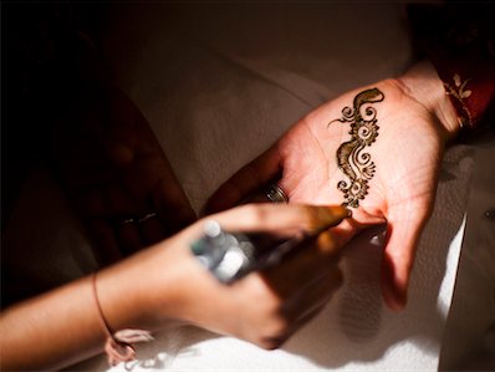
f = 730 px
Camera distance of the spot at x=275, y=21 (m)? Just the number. 0.584
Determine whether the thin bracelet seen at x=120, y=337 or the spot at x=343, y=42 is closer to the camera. thin bracelet seen at x=120, y=337
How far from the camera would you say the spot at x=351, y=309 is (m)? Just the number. 0.476
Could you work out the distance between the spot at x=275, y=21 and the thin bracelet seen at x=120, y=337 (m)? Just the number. 0.283
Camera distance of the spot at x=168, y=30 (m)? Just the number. 0.570
